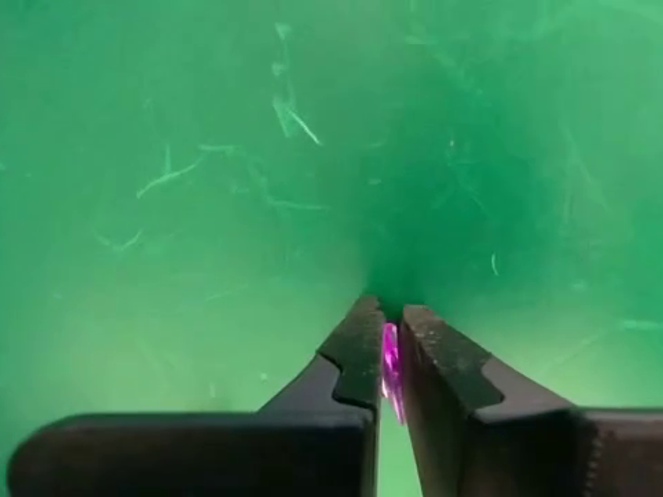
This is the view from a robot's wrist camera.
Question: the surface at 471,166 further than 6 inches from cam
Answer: no

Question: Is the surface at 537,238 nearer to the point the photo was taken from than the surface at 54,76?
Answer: yes

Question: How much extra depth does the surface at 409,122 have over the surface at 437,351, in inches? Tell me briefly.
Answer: The surface at 409,122 sits 0.8 inches further back.

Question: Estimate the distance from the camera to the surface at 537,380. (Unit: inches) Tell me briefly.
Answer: That's 4.1 inches.

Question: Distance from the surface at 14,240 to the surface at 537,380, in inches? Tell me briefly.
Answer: ~5.8 inches

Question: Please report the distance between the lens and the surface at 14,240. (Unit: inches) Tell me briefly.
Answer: It's roughly 5.3 inches from the lens.

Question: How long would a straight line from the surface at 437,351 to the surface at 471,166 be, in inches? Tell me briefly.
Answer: It's about 1.6 inches.

